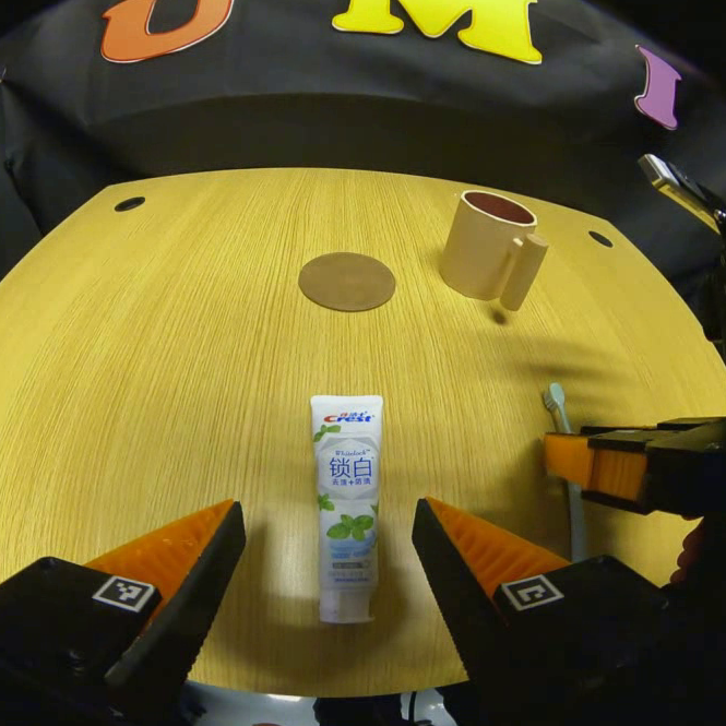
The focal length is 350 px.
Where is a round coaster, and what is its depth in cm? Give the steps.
Pixel: (347, 282)
Opposite edges: (298, 282), (395, 282)
Span in the image = 395 - 298 = 97 px
Physical span ≈ 8.9 cm
Depth = focal length * physical span / span in the image = 350 * 8.9 / 97 = 32.1 cm
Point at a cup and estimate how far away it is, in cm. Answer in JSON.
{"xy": [490, 246], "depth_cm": 25.8}
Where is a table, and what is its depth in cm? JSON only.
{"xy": [96, 405], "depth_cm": 20.5}
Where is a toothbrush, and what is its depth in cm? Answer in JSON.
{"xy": [576, 526], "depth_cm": 16.7}
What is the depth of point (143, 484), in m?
0.176
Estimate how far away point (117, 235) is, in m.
0.350
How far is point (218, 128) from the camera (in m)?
0.431
